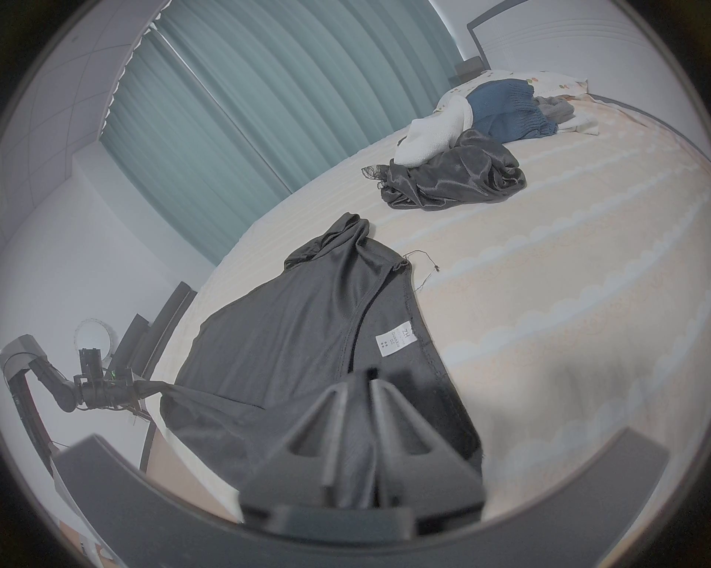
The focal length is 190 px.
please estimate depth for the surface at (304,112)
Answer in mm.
1086mm
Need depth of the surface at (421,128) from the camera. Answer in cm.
25.4cm
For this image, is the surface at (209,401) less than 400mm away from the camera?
yes
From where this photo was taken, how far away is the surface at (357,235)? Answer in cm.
27.0cm
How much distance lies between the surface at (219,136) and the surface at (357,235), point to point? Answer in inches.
74.6in
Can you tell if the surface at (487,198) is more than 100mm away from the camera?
yes
